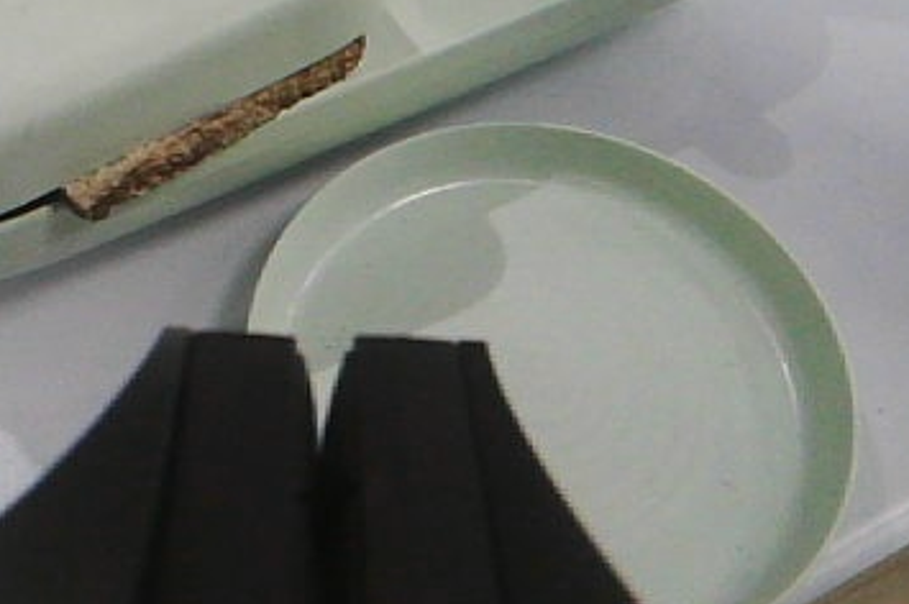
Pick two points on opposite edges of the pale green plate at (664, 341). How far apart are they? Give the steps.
Actual size: about 18.2 cm
Edge pixels: (344, 173), (836, 515)
Apparent size = sqrt((836 - 344)^2 + (515 - 173)^2) = 599 px
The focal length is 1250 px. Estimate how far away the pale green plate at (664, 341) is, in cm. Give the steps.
Depth = focal length * actual size / apparent size = 1250 * 18.2 / 599 = 38.0 cm
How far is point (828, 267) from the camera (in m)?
0.436
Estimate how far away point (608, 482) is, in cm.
37.7
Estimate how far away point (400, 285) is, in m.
0.417
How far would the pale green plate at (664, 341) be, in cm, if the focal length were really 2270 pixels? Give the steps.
Depth = focal length * actual size / apparent size = 2270 * 18.2 / 599 = 69.0 cm
